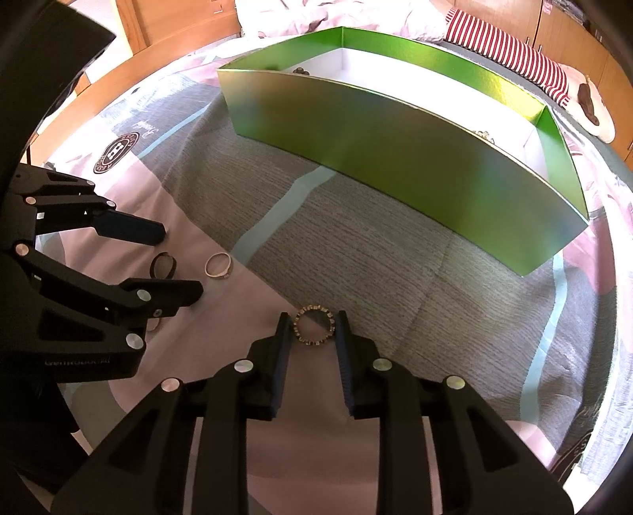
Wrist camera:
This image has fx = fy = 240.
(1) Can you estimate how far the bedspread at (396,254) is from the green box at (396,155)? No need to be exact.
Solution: Looks like 6 centimetres.
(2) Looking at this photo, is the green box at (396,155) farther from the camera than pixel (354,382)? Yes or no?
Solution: yes
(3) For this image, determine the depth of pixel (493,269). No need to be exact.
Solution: I'd estimate 13 centimetres.
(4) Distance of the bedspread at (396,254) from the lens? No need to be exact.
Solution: I'd say 14 centimetres.
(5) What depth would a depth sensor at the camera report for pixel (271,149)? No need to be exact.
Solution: It's about 19 centimetres away.
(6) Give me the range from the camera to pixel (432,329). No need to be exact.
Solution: Estimated at 12 centimetres.
